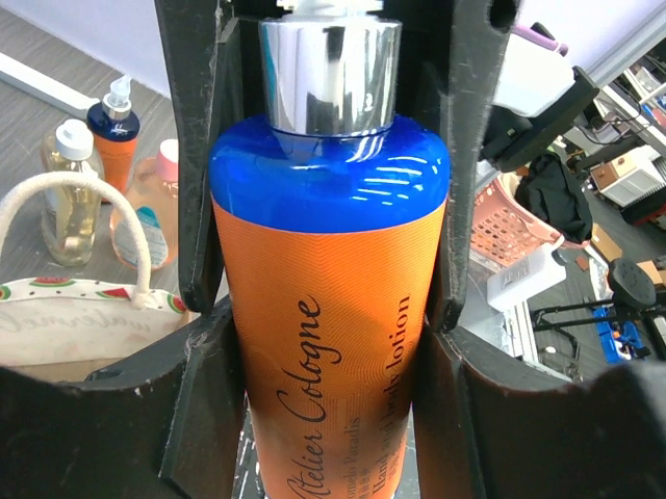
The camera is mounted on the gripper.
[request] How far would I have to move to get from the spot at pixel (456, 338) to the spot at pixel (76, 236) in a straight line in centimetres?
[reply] 46.5cm
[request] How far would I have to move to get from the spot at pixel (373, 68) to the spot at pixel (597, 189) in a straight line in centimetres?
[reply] 502.5cm
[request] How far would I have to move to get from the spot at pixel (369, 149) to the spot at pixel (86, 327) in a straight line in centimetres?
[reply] 41.2cm
